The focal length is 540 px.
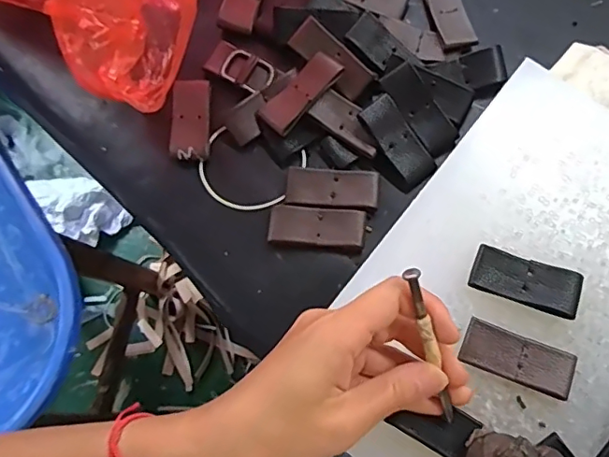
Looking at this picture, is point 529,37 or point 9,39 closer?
point 529,37

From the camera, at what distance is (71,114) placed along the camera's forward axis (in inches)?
16.31

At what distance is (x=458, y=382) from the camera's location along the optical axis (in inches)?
10.11

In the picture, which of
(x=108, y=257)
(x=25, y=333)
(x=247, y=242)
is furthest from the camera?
(x=108, y=257)

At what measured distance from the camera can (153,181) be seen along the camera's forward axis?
39.1cm

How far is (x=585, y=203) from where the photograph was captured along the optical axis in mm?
302

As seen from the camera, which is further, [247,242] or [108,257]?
[108,257]

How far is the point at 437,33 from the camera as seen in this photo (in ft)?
1.287

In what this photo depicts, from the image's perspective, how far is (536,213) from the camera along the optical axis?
305mm

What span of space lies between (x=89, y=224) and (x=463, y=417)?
97.9cm

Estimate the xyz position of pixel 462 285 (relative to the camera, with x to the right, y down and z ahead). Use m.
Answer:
(0.092, 0.033, 0.299)

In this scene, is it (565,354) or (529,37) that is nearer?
(565,354)

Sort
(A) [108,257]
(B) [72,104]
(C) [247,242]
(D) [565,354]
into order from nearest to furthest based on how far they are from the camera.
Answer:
(D) [565,354], (C) [247,242], (B) [72,104], (A) [108,257]

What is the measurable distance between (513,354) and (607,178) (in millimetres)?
124

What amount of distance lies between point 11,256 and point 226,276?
16.25 inches

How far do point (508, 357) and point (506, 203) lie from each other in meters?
0.092

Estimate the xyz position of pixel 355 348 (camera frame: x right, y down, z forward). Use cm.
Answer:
(2.4, 5.4, 23.7)

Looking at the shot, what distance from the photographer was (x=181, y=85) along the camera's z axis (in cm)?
39.5

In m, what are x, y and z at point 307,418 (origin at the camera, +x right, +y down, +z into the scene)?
(0.002, 0.082, 0.226)

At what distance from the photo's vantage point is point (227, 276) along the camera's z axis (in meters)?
0.363

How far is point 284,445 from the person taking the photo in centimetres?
22.2

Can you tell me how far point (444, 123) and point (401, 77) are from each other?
0.043 meters

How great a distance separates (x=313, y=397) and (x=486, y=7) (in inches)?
12.75
